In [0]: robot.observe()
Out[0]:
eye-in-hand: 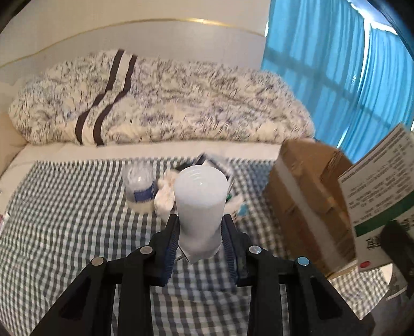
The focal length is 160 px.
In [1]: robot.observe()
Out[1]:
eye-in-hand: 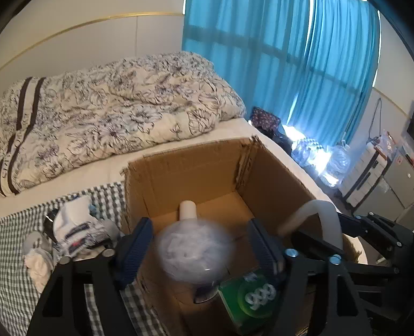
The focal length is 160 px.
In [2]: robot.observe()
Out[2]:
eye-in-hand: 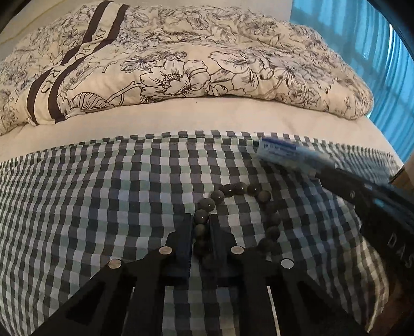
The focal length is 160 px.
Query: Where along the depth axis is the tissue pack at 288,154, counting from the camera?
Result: Depth: 0.13 m.
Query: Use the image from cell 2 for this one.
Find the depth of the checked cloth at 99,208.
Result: The camera is 0.12 m from the checked cloth at 99,208.
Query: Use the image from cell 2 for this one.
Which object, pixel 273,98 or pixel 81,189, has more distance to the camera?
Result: That would be pixel 273,98.
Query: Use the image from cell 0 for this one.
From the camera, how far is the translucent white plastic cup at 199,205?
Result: It's about 0.09 m away.
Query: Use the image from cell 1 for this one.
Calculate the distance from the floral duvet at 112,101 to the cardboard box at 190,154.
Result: Looks like 0.53 m.
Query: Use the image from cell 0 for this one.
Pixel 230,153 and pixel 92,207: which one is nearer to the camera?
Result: Pixel 92,207 sits closer.
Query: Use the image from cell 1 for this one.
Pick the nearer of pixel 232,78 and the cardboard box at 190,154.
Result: The cardboard box at 190,154 is the nearer one.
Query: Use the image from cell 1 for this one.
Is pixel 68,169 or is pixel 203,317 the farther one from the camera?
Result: It would be pixel 68,169.
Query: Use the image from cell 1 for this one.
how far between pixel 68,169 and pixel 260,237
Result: I'd say 0.53 m.
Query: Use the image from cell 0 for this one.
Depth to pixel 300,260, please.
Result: The depth is 0.06 m.
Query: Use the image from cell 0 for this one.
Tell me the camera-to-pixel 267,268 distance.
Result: Pixel 267,268 sits about 0.06 m away.
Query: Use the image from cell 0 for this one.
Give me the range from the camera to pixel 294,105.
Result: Approximately 0.70 m.
